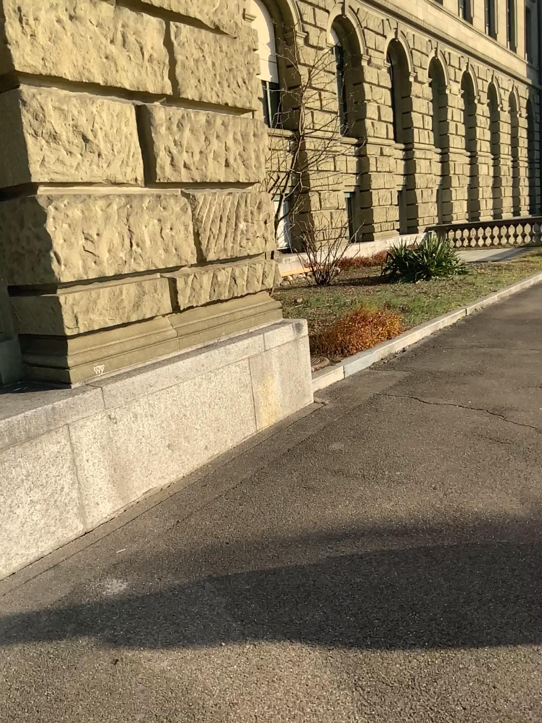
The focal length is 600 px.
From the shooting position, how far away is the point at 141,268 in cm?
355

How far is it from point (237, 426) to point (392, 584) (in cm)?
192

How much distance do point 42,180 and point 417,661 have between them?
2.72 meters

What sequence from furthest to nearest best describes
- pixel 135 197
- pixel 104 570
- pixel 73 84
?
pixel 135 197 > pixel 73 84 > pixel 104 570

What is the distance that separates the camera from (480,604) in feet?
7.52

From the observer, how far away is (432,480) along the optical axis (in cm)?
334

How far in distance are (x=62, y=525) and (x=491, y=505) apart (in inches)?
84.9

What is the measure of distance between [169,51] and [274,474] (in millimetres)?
2645

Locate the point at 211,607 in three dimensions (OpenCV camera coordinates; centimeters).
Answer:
(-23, 102, 240)

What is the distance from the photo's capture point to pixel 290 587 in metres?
2.49

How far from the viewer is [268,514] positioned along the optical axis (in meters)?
3.12

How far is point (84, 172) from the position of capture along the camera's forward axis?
3197 millimetres

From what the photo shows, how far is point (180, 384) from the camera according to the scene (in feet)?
12.0

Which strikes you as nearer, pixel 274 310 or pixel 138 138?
pixel 138 138

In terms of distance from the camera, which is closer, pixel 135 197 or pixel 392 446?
pixel 135 197

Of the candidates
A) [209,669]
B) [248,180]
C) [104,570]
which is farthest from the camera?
[248,180]

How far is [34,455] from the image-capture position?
2.85 m

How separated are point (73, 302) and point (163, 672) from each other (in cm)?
187

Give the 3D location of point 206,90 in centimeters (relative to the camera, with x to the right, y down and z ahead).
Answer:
(-42, -172, 392)

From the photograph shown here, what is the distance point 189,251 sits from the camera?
12.7 ft

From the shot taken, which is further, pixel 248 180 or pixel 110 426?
pixel 248 180

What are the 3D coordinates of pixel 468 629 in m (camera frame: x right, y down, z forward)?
(0.72, 1.00, 2.16)

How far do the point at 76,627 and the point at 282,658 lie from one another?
0.84m
